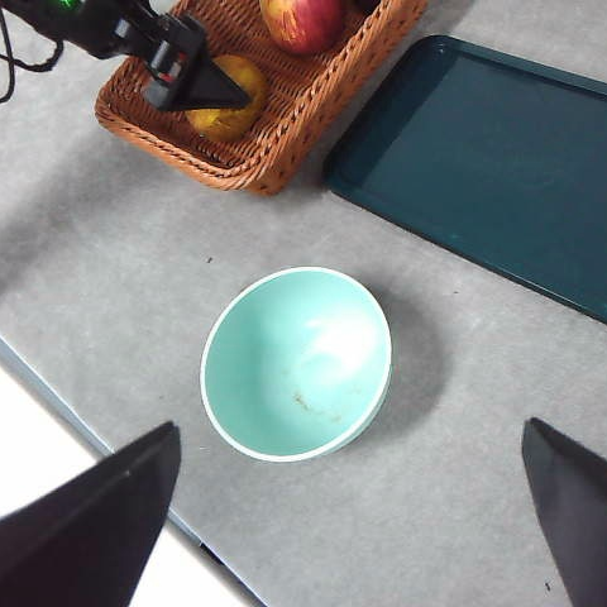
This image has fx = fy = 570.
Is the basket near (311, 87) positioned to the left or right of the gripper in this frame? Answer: left
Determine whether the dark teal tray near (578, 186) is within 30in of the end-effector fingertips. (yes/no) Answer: yes
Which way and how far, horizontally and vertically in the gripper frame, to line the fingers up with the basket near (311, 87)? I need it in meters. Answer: 0.029 left, 0.067 up
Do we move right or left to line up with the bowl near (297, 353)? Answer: left
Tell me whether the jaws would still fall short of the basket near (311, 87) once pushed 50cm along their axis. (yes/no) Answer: no
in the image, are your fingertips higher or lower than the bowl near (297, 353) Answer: lower
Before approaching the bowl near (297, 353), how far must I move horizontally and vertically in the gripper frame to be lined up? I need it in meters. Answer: 0.038 left, 0.105 down
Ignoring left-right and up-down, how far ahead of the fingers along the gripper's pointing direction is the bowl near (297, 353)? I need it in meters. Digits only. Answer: 0.252
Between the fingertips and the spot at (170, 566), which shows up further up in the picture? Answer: the fingertips
